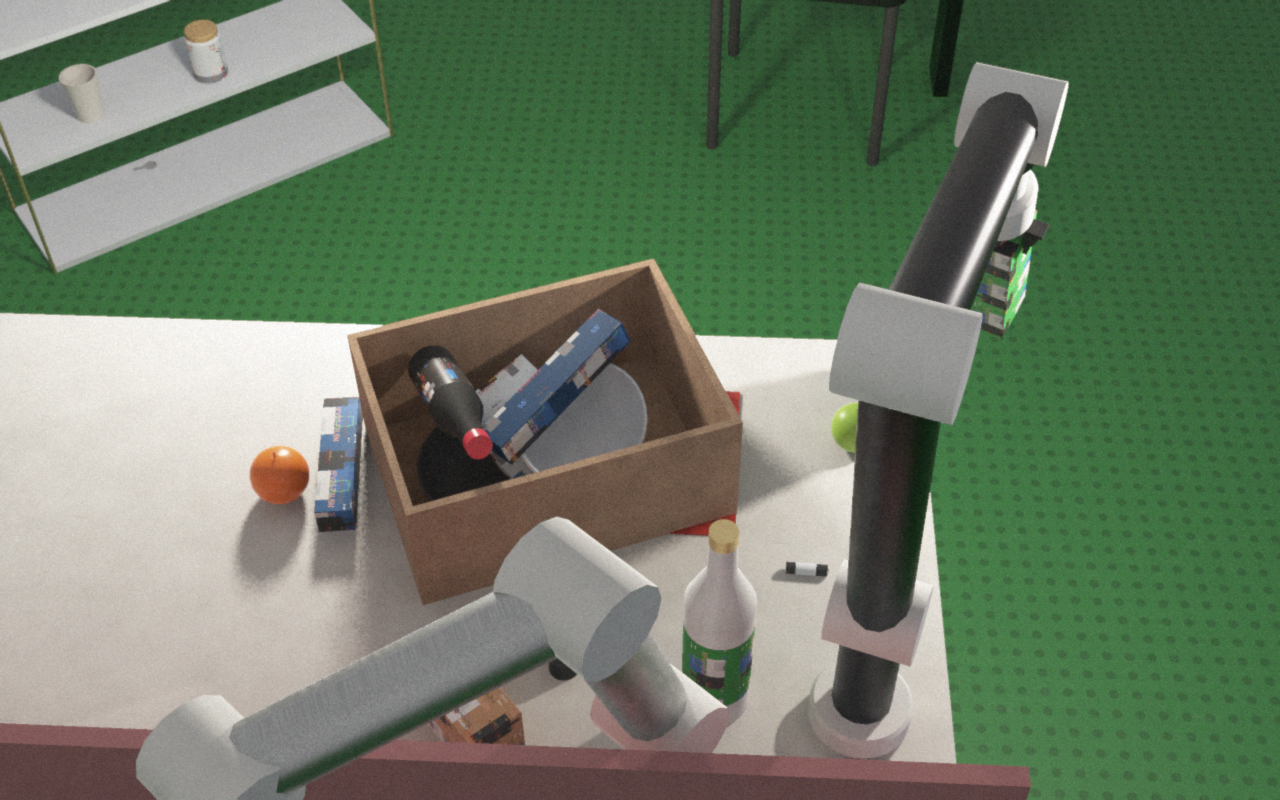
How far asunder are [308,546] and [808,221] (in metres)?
1.903

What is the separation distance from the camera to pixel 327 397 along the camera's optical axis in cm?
208.1

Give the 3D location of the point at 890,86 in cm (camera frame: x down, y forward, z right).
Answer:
(-77.6, 389.0, 62.0)

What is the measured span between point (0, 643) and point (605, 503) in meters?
0.719

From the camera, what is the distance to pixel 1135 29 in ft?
13.288

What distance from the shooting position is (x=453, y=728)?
1.658 m

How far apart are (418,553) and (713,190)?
6.557 ft

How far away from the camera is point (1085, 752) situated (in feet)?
8.620

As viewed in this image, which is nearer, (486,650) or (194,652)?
(486,650)

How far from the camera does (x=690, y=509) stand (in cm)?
190.3

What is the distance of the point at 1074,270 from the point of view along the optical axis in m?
3.432

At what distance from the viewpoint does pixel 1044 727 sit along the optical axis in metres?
2.660

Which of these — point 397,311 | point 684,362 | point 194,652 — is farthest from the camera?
point 397,311

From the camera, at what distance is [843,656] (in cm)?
164.1

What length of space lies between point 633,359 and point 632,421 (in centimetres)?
23.5

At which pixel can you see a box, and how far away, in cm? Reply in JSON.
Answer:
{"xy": [339, 465], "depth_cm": 195.0}

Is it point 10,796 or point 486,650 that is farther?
point 10,796

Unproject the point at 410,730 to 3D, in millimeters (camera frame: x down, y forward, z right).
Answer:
(263, 1249, -182)
